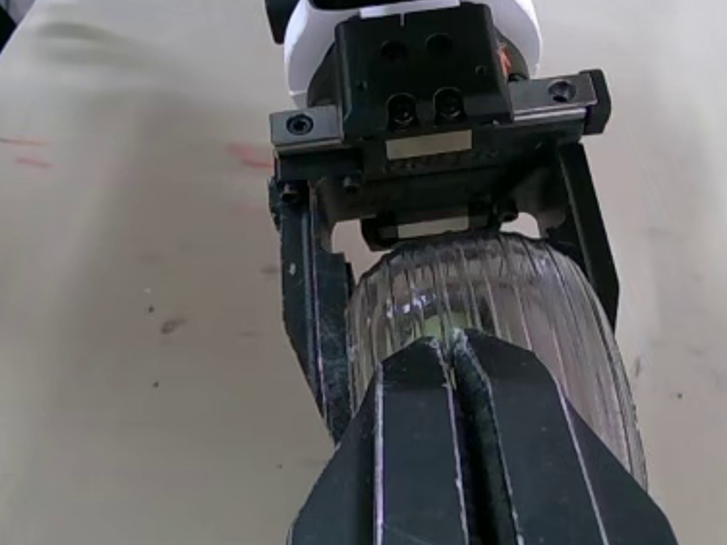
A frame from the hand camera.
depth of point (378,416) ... 7.2cm
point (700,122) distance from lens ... 26.8cm
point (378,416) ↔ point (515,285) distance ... 6.2cm
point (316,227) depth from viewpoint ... 16.2cm
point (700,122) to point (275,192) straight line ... 17.1cm
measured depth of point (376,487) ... 6.4cm
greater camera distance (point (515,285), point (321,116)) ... Point (321,116)
